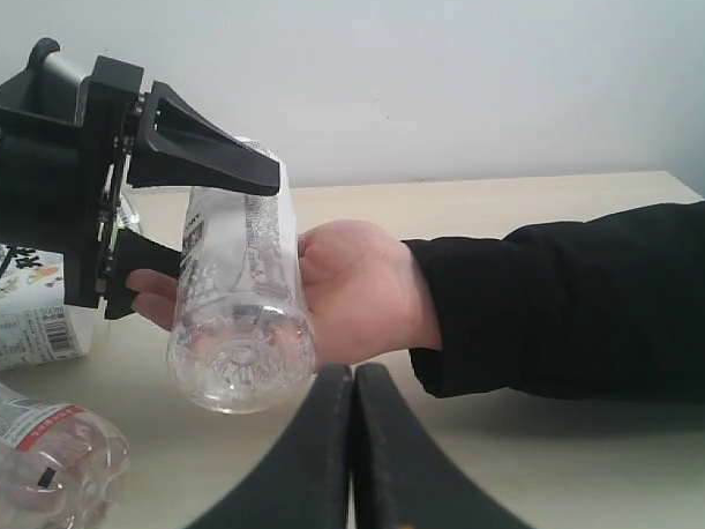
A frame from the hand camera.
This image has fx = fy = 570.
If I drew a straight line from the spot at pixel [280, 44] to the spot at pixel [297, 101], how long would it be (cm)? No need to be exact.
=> 6 cm
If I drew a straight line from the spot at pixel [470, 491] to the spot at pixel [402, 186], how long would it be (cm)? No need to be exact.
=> 62 cm
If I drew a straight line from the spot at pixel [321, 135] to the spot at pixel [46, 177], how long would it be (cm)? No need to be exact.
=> 47 cm
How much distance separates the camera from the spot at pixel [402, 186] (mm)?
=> 680 mm
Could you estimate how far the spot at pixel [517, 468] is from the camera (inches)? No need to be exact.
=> 14 in
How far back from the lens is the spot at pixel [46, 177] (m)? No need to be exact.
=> 0.23 m
